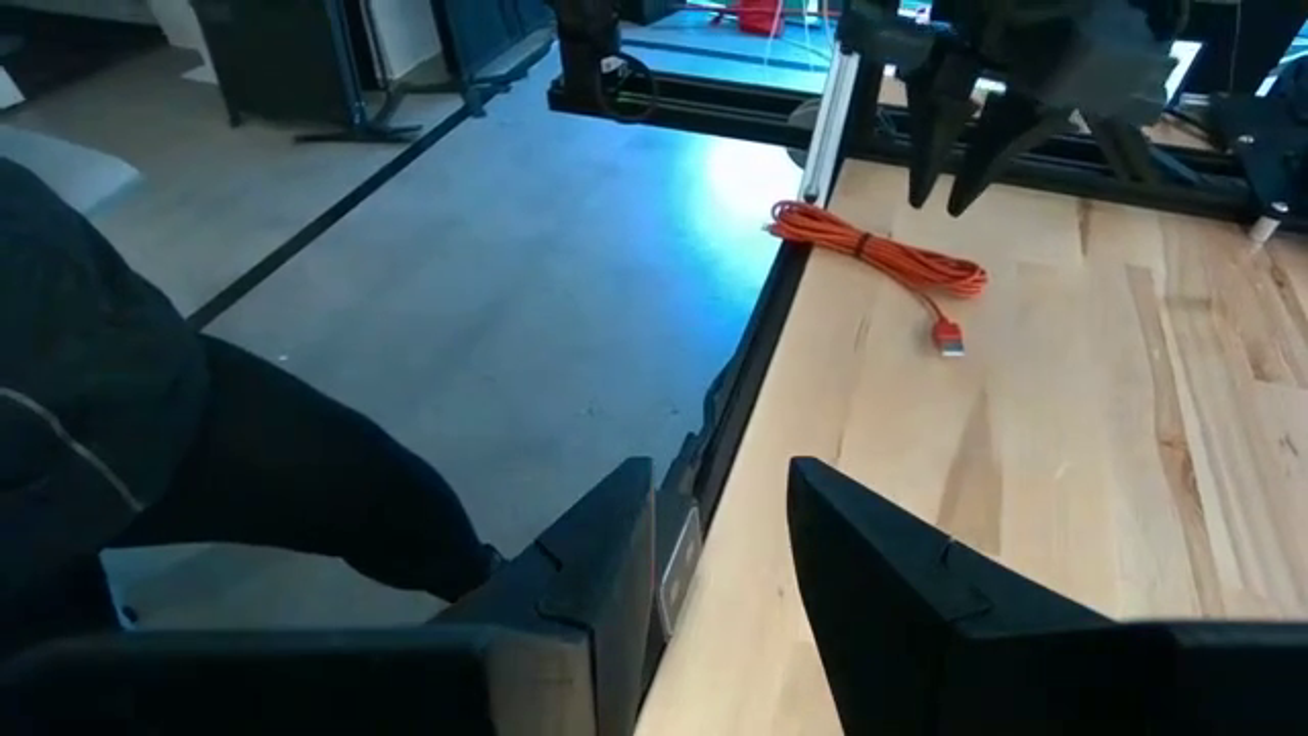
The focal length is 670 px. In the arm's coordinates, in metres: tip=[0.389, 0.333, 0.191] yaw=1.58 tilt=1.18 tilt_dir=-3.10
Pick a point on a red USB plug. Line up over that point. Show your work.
Red USB plug: pixel (947, 334)
Going straight down, the gripper lands: below the image
Error right in the image ≈ 0.149 m
Error up in the image ≈ 0.246 m
Image right, in the arm's axes = (cos(yaw), sin(yaw)) = (cos(1.58), sin(1.58)) = (-0.009, 1.000)
Image up, in the arm's axes = (-sin(yaw), cos(yaw)) = (-1.000, -0.009)
Move = error right × image right + error up × image up = 0.149 × (-0.009, 1.000) + 0.246 × (-1.000, -0.009) = (-0.247, 0.147) m
New position = tip + move = (0.389, 0.333) + (-0.247, 0.147) = (0.142, 0.480) m
Distance to move = √((-0.247)² + 0.147²) = 0.287 m
Lined up already (within 0.02 m)? 0.287 ≥ 0.02, so no
